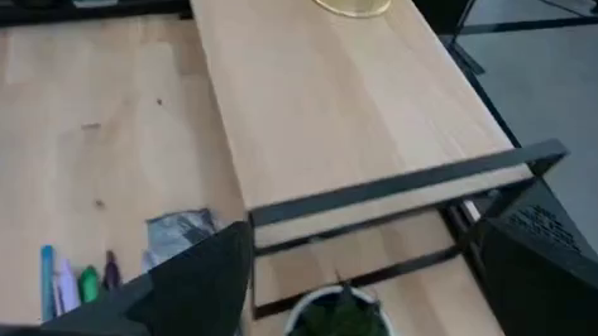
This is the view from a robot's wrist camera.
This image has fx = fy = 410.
What depth would a depth sensor at the camera report for the spot at pixel (339, 259), in m?
=> 0.384 m, roughly.
At what distance from the camera does the spot at pixel (454, 90) appear, in m?
=> Close to 0.311 m.
How far does the spot at pixel (339, 61) lie from the point of view of this shot, in m?
=> It's 0.317 m away.
The spot at pixel (273, 115) — depth, in m?
=> Somewhere near 0.281 m.
Tell me the distance between the camera and the spot at pixel (84, 113). (Unit: m)
=> Approximately 0.453 m.
How much distance separates the camera from the spot at pixel (329, 92), in m?
=> Estimated at 0.297 m.
Can you tell how far the spot at pixel (151, 75) is from the camera, in m?
=> The spot at pixel (151, 75) sits about 0.493 m away.
